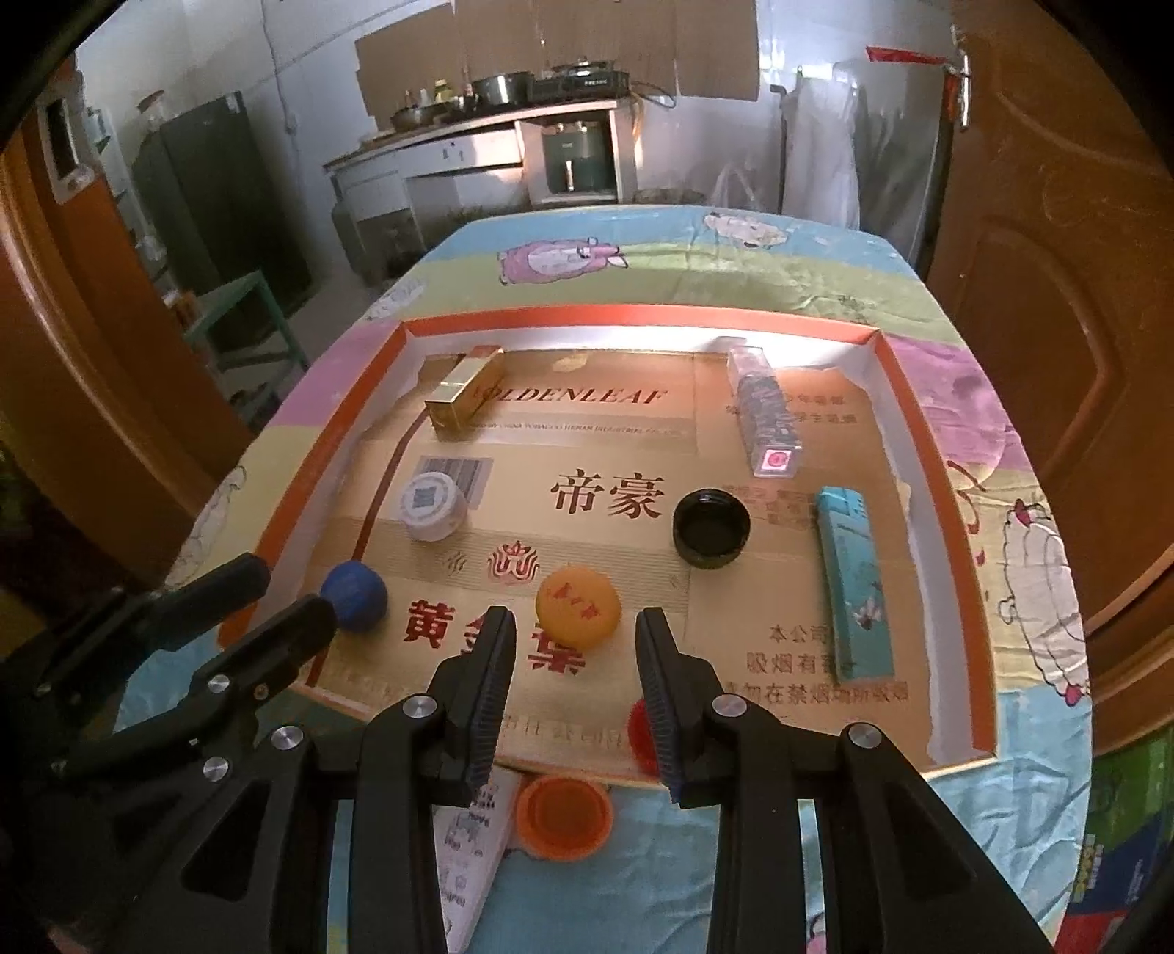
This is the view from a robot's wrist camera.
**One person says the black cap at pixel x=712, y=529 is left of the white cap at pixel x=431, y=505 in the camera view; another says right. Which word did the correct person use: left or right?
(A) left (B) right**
B

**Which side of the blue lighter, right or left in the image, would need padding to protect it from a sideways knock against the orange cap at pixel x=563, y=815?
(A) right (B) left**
B

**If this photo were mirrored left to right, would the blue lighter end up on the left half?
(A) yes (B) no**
A

